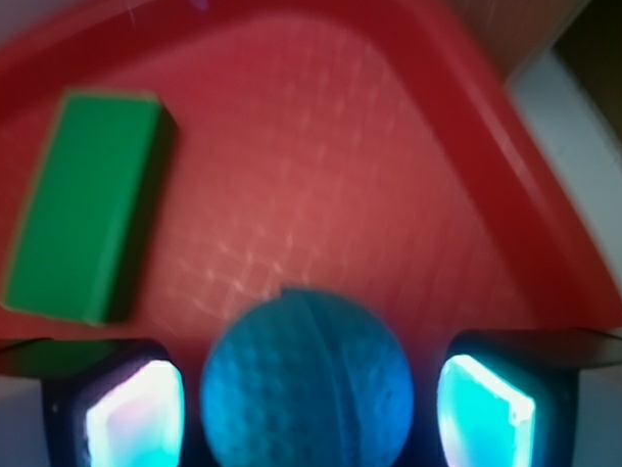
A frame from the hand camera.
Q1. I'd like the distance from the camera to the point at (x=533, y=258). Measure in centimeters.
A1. 9

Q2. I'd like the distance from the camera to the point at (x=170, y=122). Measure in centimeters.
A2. 10

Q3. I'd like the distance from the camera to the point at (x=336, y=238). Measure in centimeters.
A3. 10

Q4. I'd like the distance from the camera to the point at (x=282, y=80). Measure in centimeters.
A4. 11

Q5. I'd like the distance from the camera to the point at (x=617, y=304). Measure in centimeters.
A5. 8

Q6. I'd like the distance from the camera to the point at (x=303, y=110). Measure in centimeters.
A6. 10

